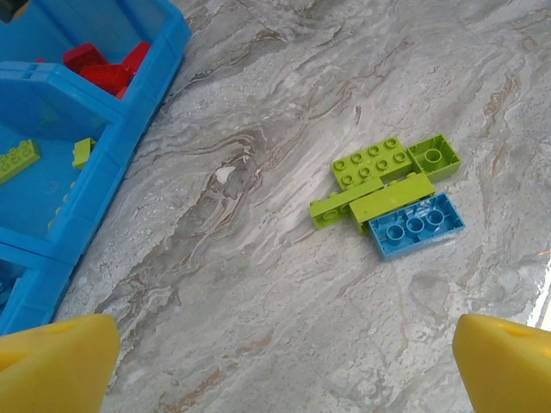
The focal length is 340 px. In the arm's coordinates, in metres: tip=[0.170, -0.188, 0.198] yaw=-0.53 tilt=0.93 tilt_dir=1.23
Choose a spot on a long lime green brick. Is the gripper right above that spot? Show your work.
Long lime green brick: at (408, 191)
Spot straight below the gripper: (347, 359)
Error right in the picture: about 0.061 m
Error up in the picture: about 0.118 m
Picture right, in the arm's axes = (cos(yaw), sin(yaw)) = (cos(-0.53), sin(-0.53)) = (0.863, -0.506)
Picture up, in the arm's axes = (-sin(yaw), cos(yaw)) = (0.506, 0.863)
Move = error right * picture right + error up * picture up = 0.061 * (0.863, -0.506) + 0.118 * (0.506, 0.863) = (0.112, 0.071) m
Goal = tip + move = (0.170, -0.188) + (0.112, 0.071) = (0.282, -0.117) m
Length of the move = sqrt(0.112^2 + 0.071^2) = 0.133 m
Lined up (within 0.02 m)? 0.133 >= 0.02, so no
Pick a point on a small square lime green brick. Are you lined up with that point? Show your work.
Small square lime green brick: at (84, 146)
Spot straight below the gripper: (347, 359)
Error right in the picture: about -0.261 m
Error up in the picture: about 0.213 m
Picture right, in the arm's axes = (cos(yaw), sin(yaw)) = (cos(-0.53), sin(-0.53)) = (0.863, -0.506)
Picture up, in the arm's axes = (-sin(yaw), cos(yaw)) = (0.506, 0.863)
Move = error right * picture right + error up * picture up = -0.261 * (0.863, -0.506) + 0.213 * (0.506, 0.863) = (-0.117, 0.316) m
Goal = tip + move = (0.170, -0.188) + (-0.117, 0.316) = (0.053, 0.128) m
Length of the move = sqrt((-0.117)^2 + 0.316^2) = 0.337 m
Lined up (within 0.02 m)? 0.337 >= 0.02, so no
